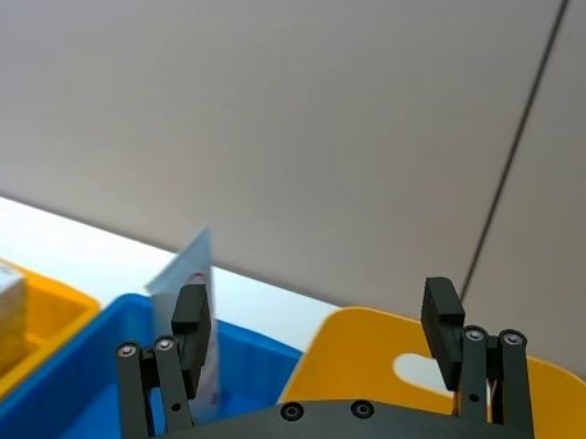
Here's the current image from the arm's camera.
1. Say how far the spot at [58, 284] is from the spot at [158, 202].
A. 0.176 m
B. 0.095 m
A. 0.176 m
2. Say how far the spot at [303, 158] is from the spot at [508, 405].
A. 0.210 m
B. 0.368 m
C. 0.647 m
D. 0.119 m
B. 0.368 m
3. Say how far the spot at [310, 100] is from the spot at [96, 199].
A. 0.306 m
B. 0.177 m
A. 0.306 m
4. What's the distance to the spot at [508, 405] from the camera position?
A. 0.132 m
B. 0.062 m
A. 0.132 m
